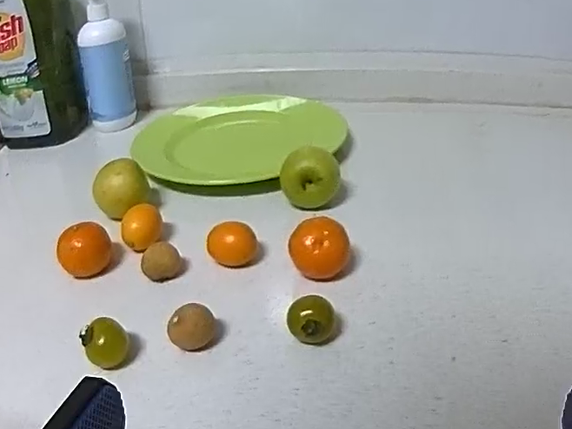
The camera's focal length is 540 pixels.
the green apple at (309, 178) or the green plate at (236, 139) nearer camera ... green apple
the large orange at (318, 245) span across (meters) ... 0.040
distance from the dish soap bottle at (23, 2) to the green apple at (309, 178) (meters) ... 0.388
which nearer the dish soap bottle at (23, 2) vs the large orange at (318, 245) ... large orange
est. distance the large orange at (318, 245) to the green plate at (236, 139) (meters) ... 0.255
